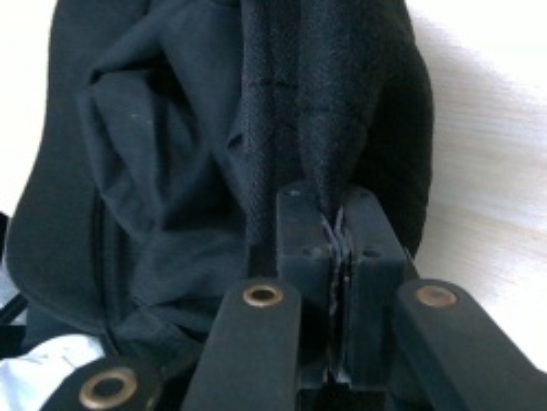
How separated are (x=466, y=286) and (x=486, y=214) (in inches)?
1.20

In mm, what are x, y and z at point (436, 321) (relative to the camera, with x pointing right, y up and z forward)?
(23, -16, 67)

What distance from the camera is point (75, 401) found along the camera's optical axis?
0.056m

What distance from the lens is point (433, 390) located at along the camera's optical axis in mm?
60

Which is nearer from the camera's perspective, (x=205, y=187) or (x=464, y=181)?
(x=464, y=181)

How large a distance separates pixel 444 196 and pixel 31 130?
0.344m

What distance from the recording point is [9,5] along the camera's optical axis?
423 mm

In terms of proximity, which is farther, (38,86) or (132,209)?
(38,86)

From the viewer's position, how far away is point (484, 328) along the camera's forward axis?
65 millimetres

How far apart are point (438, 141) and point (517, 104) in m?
0.033

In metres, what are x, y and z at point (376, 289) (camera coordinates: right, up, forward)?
(0.017, -0.014, 0.080)

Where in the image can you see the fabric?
[332, 124]

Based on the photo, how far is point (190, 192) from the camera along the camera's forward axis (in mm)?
225

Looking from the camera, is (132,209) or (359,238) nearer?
(359,238)

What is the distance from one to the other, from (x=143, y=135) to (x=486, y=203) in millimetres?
156

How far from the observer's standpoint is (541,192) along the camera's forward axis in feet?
0.580

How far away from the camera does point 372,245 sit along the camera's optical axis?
0.084 meters

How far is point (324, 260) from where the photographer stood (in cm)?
8.2
